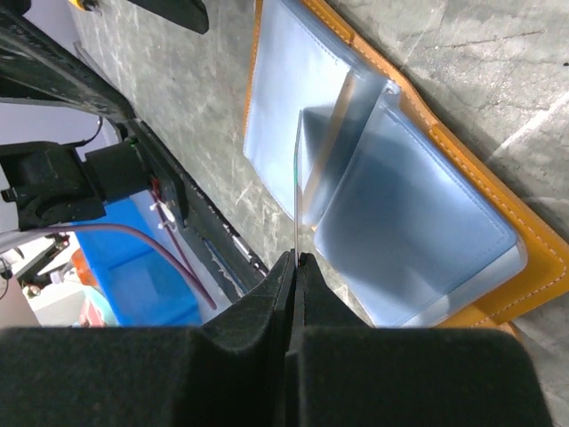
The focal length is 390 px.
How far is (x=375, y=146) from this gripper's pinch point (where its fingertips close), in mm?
52

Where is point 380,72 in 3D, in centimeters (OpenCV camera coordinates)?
(3.1, -4.6, 12.3)

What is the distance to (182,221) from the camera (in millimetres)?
449

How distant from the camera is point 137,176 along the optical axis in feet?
1.511

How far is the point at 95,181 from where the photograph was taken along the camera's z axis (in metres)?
0.439

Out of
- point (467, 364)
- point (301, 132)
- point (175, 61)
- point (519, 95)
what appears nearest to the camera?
point (467, 364)

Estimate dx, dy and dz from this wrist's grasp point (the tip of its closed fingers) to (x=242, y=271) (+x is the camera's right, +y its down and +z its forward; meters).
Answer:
(-0.044, 0.036, 0.212)

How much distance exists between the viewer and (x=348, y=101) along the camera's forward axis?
13.0 cm

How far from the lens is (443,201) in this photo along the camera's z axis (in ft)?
0.368

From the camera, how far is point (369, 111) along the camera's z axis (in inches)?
5.00

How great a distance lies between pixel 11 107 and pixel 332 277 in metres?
0.650

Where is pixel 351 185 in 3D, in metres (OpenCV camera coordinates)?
(0.026, -0.011, 0.146)

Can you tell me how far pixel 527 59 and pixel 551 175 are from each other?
0.100ft

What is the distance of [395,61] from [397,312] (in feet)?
0.300

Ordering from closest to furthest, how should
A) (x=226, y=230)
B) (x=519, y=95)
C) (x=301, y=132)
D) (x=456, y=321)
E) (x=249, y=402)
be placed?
(x=249, y=402), (x=519, y=95), (x=456, y=321), (x=301, y=132), (x=226, y=230)

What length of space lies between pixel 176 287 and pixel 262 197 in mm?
432

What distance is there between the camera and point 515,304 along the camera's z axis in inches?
4.37

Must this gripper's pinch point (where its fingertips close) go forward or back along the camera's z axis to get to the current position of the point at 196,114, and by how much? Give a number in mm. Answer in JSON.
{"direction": "forward", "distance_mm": 154}

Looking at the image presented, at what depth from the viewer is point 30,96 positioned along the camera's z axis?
167 millimetres

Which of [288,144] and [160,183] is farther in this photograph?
[160,183]

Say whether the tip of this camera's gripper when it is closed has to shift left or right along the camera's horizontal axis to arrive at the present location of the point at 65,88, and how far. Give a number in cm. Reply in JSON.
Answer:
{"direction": "left", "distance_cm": 9.2}

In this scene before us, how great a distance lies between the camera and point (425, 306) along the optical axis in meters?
0.133

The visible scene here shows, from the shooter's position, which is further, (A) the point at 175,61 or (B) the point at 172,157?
(B) the point at 172,157

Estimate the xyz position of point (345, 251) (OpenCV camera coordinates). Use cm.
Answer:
(2.6, 1.6, 16.2)

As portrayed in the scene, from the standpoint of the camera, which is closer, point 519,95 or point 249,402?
point 249,402

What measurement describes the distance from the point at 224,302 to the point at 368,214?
0.345 meters

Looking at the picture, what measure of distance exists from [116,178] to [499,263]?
42.8 cm
